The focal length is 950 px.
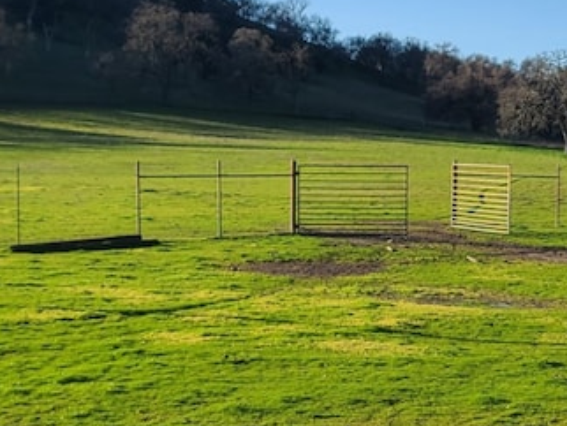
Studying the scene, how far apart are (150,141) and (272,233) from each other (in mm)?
48398

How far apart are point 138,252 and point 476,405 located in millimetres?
15899

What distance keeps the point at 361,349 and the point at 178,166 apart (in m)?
43.5

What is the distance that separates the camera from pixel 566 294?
19312 millimetres

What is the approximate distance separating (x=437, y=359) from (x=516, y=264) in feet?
36.0

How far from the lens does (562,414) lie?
10714 millimetres

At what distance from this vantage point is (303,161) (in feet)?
206

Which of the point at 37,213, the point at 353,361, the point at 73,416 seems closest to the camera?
the point at 73,416

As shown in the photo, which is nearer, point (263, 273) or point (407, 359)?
point (407, 359)

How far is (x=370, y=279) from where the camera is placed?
22010 mm

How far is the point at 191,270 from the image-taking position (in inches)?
899

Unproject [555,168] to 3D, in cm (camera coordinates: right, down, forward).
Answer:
(1885, -311, 6492)

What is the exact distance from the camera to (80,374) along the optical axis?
12.9 metres

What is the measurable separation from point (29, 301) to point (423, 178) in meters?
37.6

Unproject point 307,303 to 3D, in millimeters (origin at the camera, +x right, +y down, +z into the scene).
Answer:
(471, 1773, 18610)

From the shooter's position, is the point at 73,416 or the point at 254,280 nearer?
the point at 73,416

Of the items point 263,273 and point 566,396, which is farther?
point 263,273

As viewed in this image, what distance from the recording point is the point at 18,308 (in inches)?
699

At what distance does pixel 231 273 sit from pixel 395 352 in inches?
349

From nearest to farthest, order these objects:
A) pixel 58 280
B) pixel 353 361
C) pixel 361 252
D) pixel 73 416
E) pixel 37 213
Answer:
1. pixel 73 416
2. pixel 353 361
3. pixel 58 280
4. pixel 361 252
5. pixel 37 213

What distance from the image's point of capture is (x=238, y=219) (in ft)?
113

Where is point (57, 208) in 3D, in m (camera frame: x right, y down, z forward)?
(-8.52, -0.16, 36.73)

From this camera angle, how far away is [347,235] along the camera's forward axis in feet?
99.6
